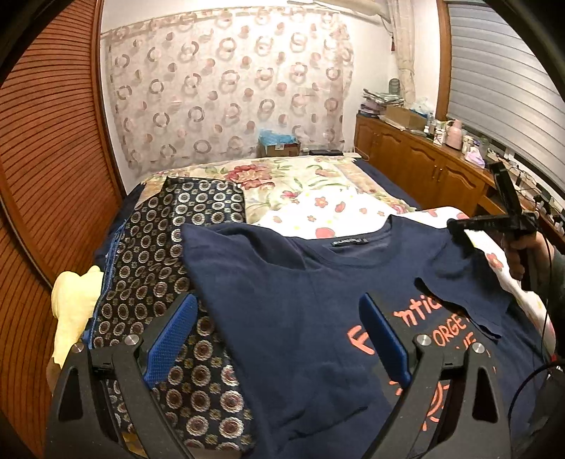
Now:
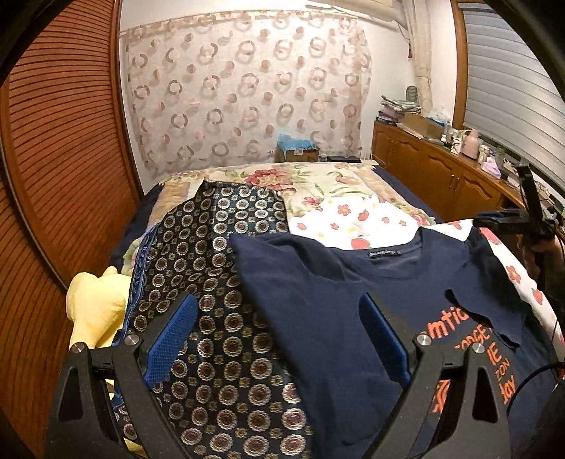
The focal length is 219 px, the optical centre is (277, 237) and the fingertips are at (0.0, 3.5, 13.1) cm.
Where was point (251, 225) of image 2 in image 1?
[207, 217]
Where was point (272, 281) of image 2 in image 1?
[217, 268]
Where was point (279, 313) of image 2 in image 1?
[222, 298]
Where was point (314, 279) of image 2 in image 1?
[269, 267]
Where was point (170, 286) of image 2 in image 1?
[134, 276]
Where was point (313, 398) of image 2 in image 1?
[268, 387]
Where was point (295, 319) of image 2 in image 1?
[241, 305]
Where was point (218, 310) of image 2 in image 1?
[169, 295]
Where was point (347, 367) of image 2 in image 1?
[307, 357]
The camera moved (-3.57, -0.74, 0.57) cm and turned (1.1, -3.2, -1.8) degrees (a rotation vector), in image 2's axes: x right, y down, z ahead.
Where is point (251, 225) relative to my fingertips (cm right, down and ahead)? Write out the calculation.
In image 1: (207, 217)
Lens distortion: too large to triangulate
Depth ≈ 23.9 cm
Right of the camera = (x - centre x) × depth / focal length = (251 - 277) × 23.9 / 219 = -2.8 cm
Down from the camera = (y - centre y) × depth / focal length = (225 - 237) × 23.9 / 219 = -1.3 cm
Offset = (right, down, depth) - fingertips = (-2.8, -1.3, 23.9) - (0.0, 3.5, 13.1) = (-2.8, -4.8, 10.8) cm
If I closed now, would that point be between the fingertips? no
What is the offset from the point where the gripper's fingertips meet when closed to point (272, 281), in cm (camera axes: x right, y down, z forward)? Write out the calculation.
In image 1: (217, 268)
Lens distortion: small
Corrected for the turn = (217, 268) rotated by (-1.1, 3.2, 1.8) degrees = (229, 270)
Parallax in x = 229 - 272 = -43 px
Pixels from centre = 229 - 277 = -48 px
Depth = (focal length × move right - pixels from centre × move ahead) / parallax = (219 × (-3.57) - (-48) × 0.57) / (-43) = (-781.83 - (-27.36)) / (-43) = -754.47 / (-43) = 17.5 cm
Right of the camera = (x - centre x) × depth / focal length = (272 - 277) × 17.5 / 219 = -0.4 cm
Down from the camera = (y - centre y) × depth / focal length = (281 - 237) × 17.5 / 219 = 3.5 cm
Offset = (right, down, depth) - fingertips = (-0.4, 3.5, 17.5) - (0.0, 3.5, 13.1) = (-0.4, 0.0, 4.4) cm
If I closed now, would that point be between the fingertips? no
